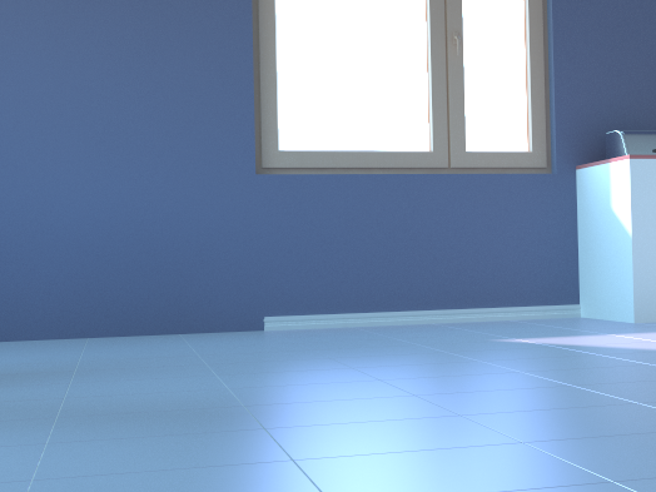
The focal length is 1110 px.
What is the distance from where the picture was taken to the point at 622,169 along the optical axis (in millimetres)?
4890

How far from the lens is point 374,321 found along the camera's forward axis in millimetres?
5206

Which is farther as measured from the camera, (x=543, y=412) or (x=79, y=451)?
(x=543, y=412)

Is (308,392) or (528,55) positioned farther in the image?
(528,55)

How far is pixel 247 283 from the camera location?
16.8 feet

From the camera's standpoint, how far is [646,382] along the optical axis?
8.60 ft

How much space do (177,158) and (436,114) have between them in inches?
48.9

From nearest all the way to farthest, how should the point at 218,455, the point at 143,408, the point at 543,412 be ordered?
the point at 218,455 → the point at 543,412 → the point at 143,408

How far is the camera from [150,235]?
503 cm

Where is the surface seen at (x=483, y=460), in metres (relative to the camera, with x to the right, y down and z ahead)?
(0.24, 0.33, 1.71)

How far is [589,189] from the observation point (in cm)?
526

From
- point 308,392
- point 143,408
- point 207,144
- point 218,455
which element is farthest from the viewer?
point 207,144

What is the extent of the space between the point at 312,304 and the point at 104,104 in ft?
4.20

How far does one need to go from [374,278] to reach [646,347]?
1842mm

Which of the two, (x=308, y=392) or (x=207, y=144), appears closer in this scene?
(x=308, y=392)

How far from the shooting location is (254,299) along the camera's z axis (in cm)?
511

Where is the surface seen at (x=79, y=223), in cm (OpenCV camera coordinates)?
(-107, -10, 498)

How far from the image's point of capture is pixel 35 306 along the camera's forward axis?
4.94 metres

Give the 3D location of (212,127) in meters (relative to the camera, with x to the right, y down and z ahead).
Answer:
(-0.52, -0.54, 5.09)

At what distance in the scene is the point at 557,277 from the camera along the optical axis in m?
5.38

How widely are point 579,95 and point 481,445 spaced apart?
3863 millimetres

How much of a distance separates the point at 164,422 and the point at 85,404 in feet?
1.33

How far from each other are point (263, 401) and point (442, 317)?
9.20ft
